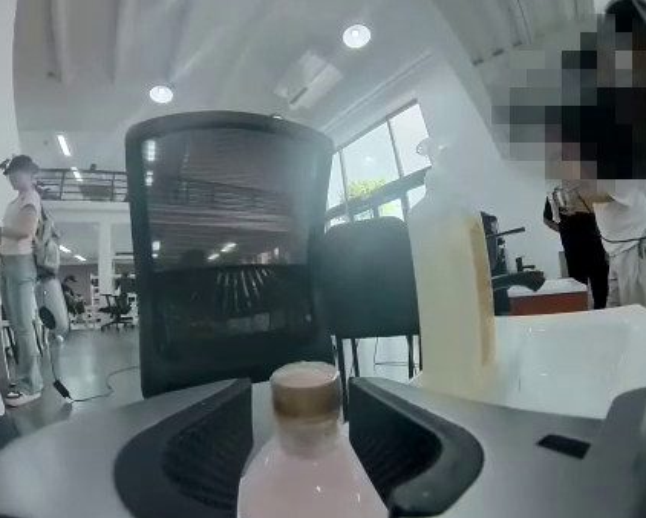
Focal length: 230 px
1. Say whether the spot at pixel column 182, row 88 sits closer to the lens than the spot at pixel column 262, row 172 does.
no
2. checking depth order, the spot at pixel column 106, row 157 or the spot at pixel column 363, row 221 nearer the camera?
The spot at pixel column 363, row 221 sits closer.
3. Quick one: depth of the spot at pixel column 336, row 55? Round it.
It's about 4.0 m away.
4. How far into the scene is the spot at pixel column 375, row 184, counting from the camera? Round it.
5.5 m, roughly.
5. What's the depth of the spot at pixel column 377, row 177 in this frame? Round it.
I'd estimate 5.5 m.
6. How far is the spot at pixel column 106, row 157 away from the spot at pixel column 336, row 55? Round it.
Just about 5.5 m.
